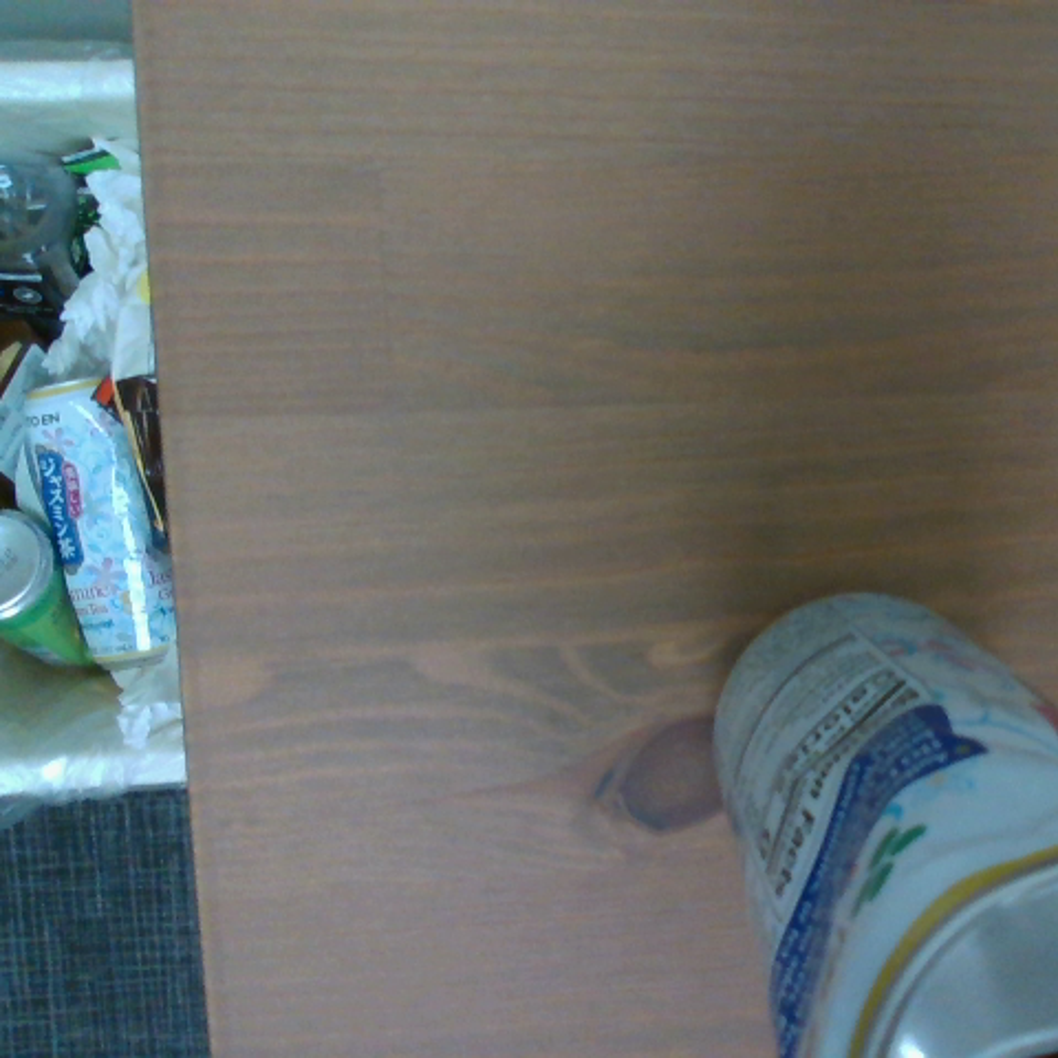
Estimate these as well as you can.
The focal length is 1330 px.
How far back from the lens is the can near column 91, row 486 (mm)? No need to be exact. Reply in plain English.
Answer:
From the viewpoint of this photo, the can near column 91, row 486 is 656 mm away.
What's the overall length of the can near column 91, row 486 (mm)? No need to be exact. Reply in plain English.
Answer:
The longest side of the can near column 91, row 486 is approximately 141 mm.
What would you say the width of the can near column 91, row 486 is (mm)? No need to be exact. Reply in plain English.
Answer:
The width of the can near column 91, row 486 is 48 mm.
